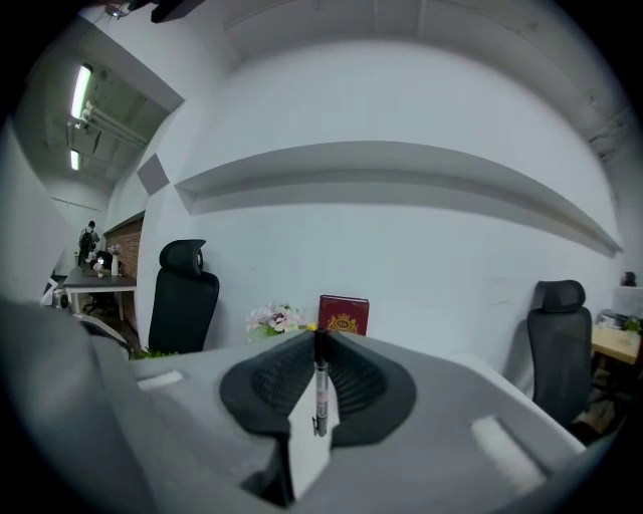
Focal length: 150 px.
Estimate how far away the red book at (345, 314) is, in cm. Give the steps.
True size ≈ 14.8 cm
Edges: (320, 312), (367, 317)
Size in the image = √((367 − 320)² + (317 − 312)²) = 47 px
Distance = focal length × true size ÷ size in the image = 150 × 14.8 ÷ 47 = 47.2 cm
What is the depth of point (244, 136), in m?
0.51
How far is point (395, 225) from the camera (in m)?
0.52
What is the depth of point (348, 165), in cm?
54.2
